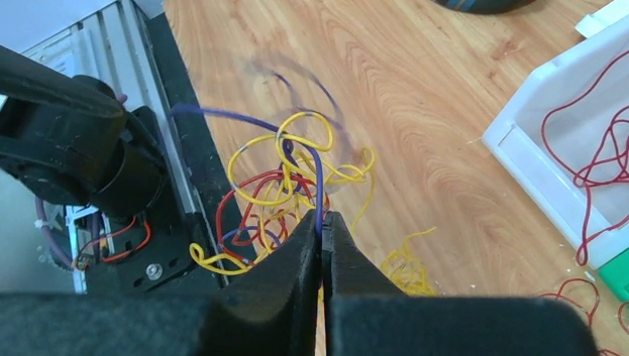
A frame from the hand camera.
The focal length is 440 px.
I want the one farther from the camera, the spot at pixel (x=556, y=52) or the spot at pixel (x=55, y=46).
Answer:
The spot at pixel (x=55, y=46) lies farther out.
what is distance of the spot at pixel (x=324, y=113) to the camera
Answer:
Roughly 41.4 cm.
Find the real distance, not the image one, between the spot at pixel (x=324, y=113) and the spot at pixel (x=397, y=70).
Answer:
They're about 8.1 cm apart.
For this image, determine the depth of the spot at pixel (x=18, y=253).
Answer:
Estimated at 45.1 cm.
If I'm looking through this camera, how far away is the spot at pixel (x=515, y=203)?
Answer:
That's 32.5 cm.
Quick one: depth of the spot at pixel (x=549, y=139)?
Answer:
33.1 cm, roughly.
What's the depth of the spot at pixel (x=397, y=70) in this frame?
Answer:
I'd say 41.0 cm.
